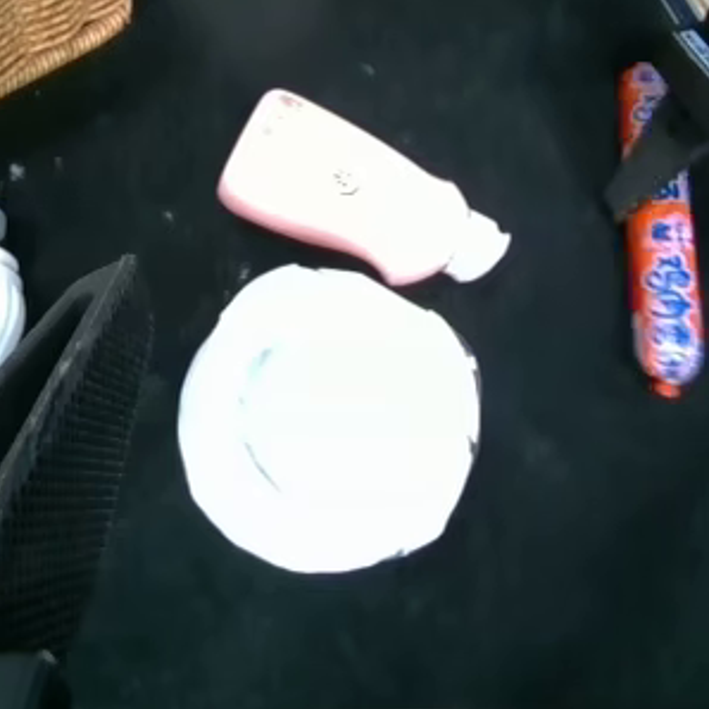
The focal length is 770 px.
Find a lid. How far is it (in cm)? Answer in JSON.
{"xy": [329, 419], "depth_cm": 25.3}
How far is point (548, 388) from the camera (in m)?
0.319
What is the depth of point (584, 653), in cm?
28.1
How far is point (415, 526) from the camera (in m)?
0.247
